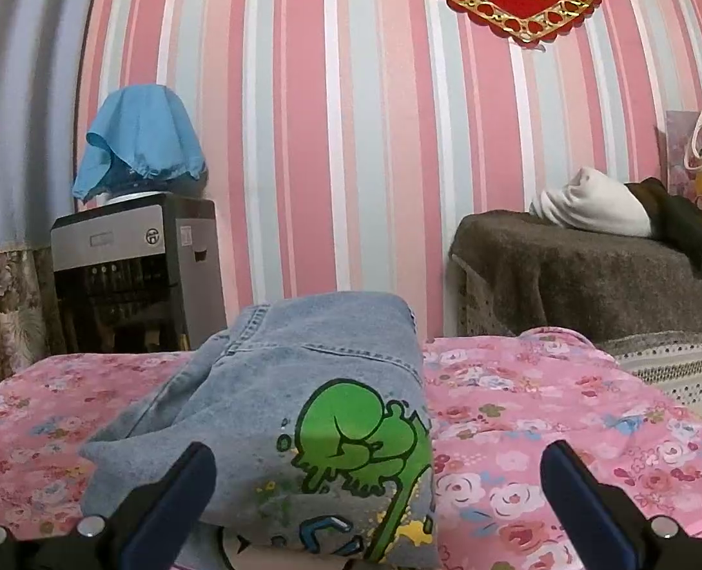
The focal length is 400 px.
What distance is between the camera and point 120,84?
101.5 centimetres

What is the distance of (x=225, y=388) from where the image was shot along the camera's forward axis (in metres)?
0.253

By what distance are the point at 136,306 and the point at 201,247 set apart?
23.3 cm

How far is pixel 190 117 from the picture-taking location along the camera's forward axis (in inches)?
40.37

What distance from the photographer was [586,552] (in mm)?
65

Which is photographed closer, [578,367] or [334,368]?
[334,368]

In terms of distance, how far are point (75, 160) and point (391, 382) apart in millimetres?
1333

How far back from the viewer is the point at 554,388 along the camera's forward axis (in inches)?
15.42

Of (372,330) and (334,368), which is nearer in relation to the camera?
(334,368)

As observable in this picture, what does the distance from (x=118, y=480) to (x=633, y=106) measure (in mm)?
1460

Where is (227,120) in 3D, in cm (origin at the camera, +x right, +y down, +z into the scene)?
(-35.4, -47.5, 102.6)

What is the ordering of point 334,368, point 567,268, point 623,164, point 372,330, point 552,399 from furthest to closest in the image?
point 623,164 → point 567,268 → point 552,399 → point 372,330 → point 334,368

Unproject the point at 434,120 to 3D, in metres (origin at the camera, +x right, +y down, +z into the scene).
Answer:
(0.219, -0.453, 0.998)

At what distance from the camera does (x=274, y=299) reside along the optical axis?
1101 mm

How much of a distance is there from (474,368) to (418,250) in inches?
24.26

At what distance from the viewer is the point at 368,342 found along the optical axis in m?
0.294

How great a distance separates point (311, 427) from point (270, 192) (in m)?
0.918

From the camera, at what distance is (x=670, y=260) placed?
1.761 feet

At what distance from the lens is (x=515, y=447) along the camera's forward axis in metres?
0.273

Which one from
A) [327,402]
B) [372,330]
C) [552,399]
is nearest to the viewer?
[327,402]

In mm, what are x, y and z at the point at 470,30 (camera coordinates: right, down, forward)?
(328, -754, 946)

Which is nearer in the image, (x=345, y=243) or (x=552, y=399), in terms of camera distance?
(x=552, y=399)

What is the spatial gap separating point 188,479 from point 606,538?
0.337 feet
